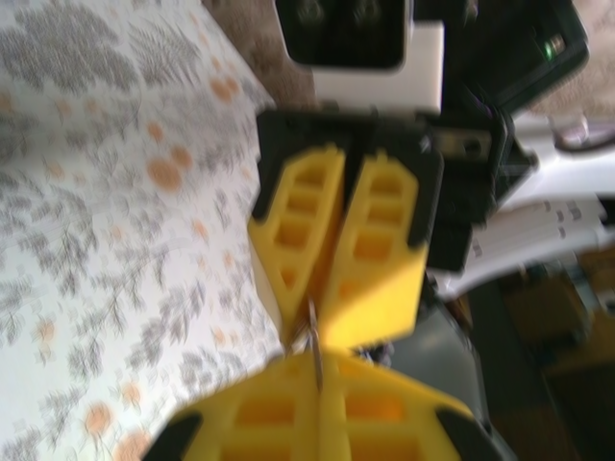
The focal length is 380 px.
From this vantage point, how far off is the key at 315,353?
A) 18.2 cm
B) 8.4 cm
B) 8.4 cm
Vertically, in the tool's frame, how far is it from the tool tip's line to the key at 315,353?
up 1.0 cm
